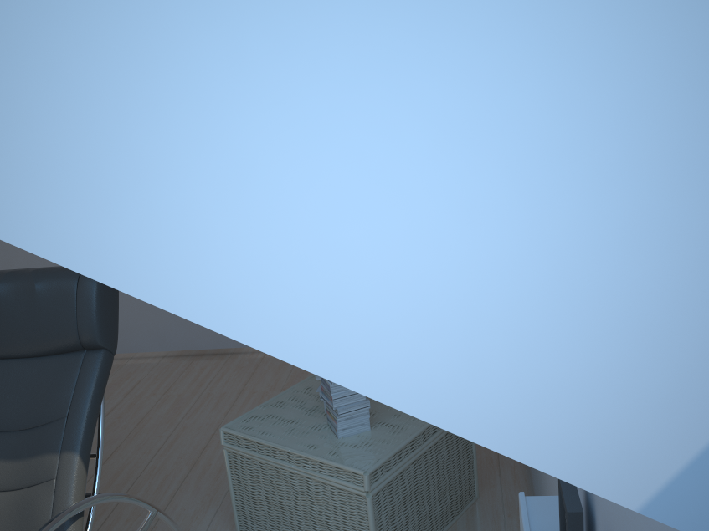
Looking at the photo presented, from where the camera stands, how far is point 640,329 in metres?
0.38

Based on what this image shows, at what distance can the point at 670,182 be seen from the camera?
0.36m

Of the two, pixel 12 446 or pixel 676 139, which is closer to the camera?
pixel 676 139

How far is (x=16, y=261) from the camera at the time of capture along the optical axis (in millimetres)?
5198

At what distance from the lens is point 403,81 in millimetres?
364

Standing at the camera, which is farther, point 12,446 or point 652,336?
point 12,446

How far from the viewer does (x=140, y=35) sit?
38cm

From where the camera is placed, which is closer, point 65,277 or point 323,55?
point 323,55

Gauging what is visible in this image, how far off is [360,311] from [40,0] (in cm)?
23

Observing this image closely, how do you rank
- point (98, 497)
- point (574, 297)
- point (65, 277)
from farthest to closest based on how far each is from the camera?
point (65, 277)
point (98, 497)
point (574, 297)

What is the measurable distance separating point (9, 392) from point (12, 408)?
2.4 inches

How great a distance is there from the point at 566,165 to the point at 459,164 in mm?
52

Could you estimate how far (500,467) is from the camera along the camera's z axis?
3.37 metres

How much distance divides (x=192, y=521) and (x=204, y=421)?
3.27ft

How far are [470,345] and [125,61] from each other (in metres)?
0.23

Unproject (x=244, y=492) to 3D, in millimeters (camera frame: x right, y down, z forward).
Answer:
(-443, 913, 2960)

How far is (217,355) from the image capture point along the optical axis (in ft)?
16.9

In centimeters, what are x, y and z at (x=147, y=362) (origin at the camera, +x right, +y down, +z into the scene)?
(-144, 68, 517)

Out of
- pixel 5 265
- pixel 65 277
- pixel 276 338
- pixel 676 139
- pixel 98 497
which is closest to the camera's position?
pixel 676 139

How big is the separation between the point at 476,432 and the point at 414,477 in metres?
2.44

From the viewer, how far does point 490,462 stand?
11.2ft

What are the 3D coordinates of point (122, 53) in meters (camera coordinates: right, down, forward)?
(-0.12, -0.11, 0.38)

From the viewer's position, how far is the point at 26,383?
2569 millimetres
